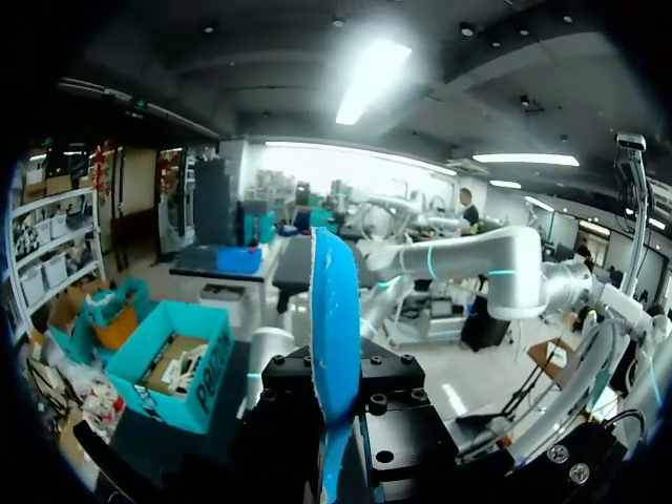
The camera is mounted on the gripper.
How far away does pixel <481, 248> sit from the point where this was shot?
Relative to the camera, pixel <481, 248> sits at a depth of 0.38 m.
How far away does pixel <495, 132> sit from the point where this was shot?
Relative to the camera, pixel <495, 132> sits at a depth of 2.70 m.
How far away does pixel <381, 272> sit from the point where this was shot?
Relative to the camera, pixel <381, 272> sits at a depth of 0.62 m.
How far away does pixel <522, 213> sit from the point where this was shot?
Relative to the camera, pixel <522, 213> sits at a depth of 4.89 m.
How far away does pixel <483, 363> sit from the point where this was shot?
Relative to the camera, pixel <483, 363> sits at a depth of 1.65 m.
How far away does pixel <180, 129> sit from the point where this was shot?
Relative to the camera, pixel <180, 129> sits at a depth of 3.09 m.
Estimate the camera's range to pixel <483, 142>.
Pixel <483, 142> is at a depth of 3.33 m.
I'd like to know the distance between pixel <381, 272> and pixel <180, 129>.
The segment joining pixel <381, 272> and pixel <180, 129> has a length of 5.05 m.
